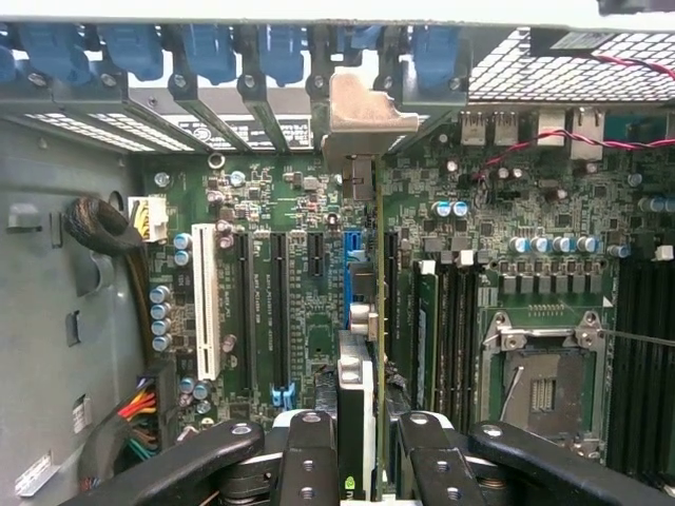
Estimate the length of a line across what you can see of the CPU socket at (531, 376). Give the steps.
True span ≈ 7.7 cm
Edge pixels: (481, 376), (604, 376)
Apparent span = 604 - 481 = 123 px
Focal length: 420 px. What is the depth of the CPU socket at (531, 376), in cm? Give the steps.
Distance = focal length × true span / apparent span = 420 × 7.7 / 123 = 26.3 cm
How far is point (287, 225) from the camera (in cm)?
23.4
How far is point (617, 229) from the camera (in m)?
0.241
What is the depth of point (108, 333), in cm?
20.3
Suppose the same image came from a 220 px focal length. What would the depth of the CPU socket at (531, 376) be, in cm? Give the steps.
Distance = focal length × true span / apparent span = 220 × 7.7 / 123 = 13.8 cm
